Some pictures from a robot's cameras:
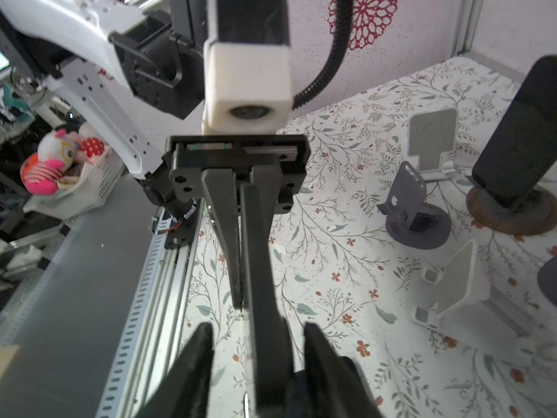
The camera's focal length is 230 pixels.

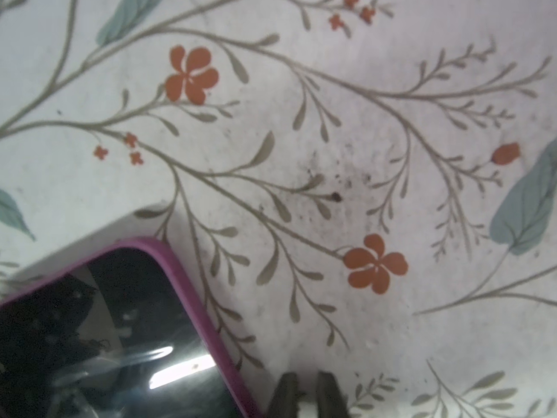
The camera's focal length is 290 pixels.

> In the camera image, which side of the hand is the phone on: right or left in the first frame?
right
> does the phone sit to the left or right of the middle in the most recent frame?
left
